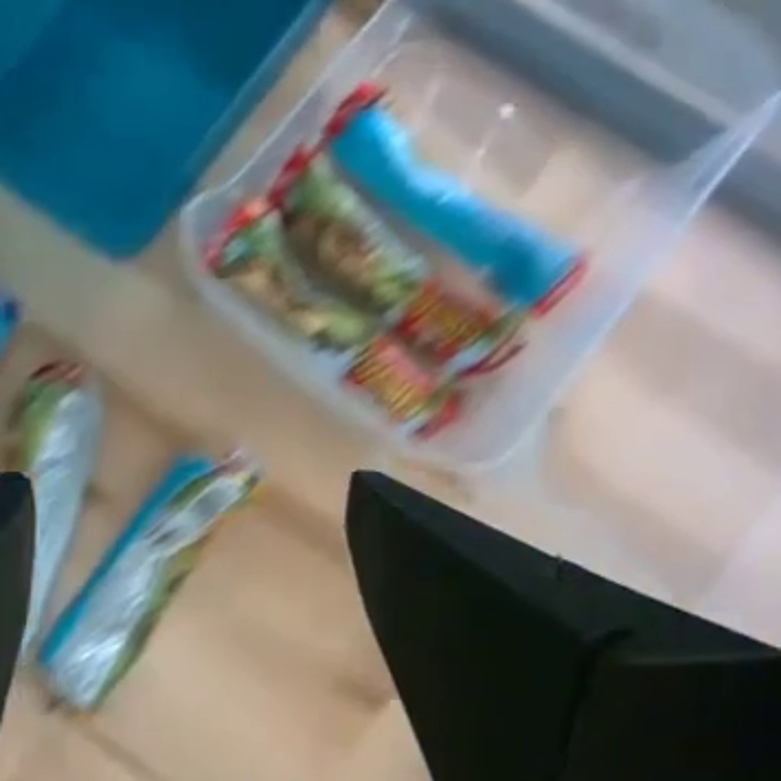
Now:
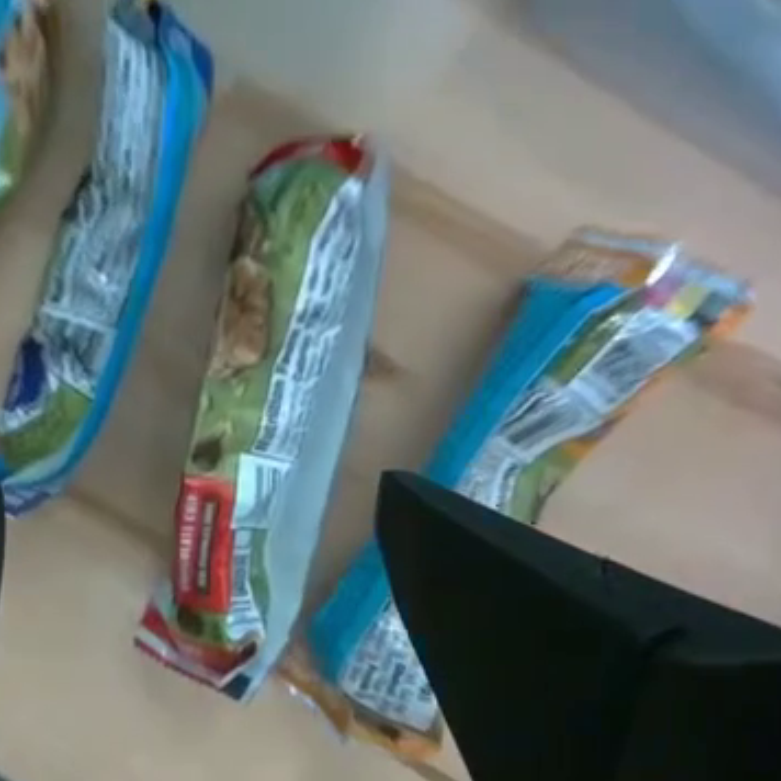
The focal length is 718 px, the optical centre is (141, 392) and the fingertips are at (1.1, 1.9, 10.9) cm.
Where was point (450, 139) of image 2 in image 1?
[147, 367]
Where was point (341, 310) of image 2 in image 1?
[69, 461]
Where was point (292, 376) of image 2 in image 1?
[41, 495]
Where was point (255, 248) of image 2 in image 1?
[23, 423]
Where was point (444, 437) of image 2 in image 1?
[119, 539]
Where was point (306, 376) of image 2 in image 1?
[48, 496]
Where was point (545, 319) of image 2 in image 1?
[175, 476]
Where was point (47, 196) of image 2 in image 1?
out of view
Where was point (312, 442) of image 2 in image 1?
[50, 535]
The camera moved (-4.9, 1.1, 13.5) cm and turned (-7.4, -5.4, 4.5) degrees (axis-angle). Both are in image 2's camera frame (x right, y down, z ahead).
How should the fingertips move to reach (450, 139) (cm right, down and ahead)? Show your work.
In image 1: (147, 367)
Lens distortion: small
Without the rotation = (147, 367) rotated by (7.4, 5.4, -4.5) degrees = (210, 270)
Parallax in x = 210 - 450 = -240 px
Pixels from centre = 210 - 141 = 69 px
Depth = (focal length * move right - pixels from centre * move ahead) / parallax = (718 * (-4.9) - 69 * 13.5) / (-240) = (-3518.2 - 931.5) / (-240) = -4449.7 / (-240) = 18.5 cm
Right of the camera = (x - centre x) * depth / focal length = (450 - 141) * 18.5 / 718 = 8.0 cm
Down from the camera = (y - centre y) * depth / focal length = (139 - 392) * 18.5 / 718 = -6.5 cm
Offset = (right, down, depth) - fingertips = (8.0, -6.5, 18.5) - (1.1, 1.9, 10.9) = (6.9, -8.4, 7.6) cm
Between the fingers? no
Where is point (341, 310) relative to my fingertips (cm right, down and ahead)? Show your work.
In image 1: (69, 461)
Lens distortion: small
Without the rotation = (69, 461) rotated by (7.4, 5.4, -4.5) degrees = (139, 371)
Parallax in x = 139 - 341 = -202 px
Pixels from centre = 139 - 141 = -2 px
Depth = (focal length * move right - pixels from centre * move ahead) / parallax = (718 * (-4.9) - (-2) * 13.5) / (-202) = (-3518.2 - (-27)) / (-202) = -3491.2 / (-202) = 17.3 cm
Right of the camera = (x - centre x) * depth / focal length = (341 - 141) * 17.3 / 718 = 4.8 cm
Down from the camera = (y - centre y) * depth / focal length = (310 - 392) * 17.3 / 718 = -2.0 cm
Offset = (right, down, depth) - fingertips = (4.8, -2.0, 17.3) - (1.1, 1.9, 10.9) = (3.7, -3.9, 6.4) cm
Between the fingers? no
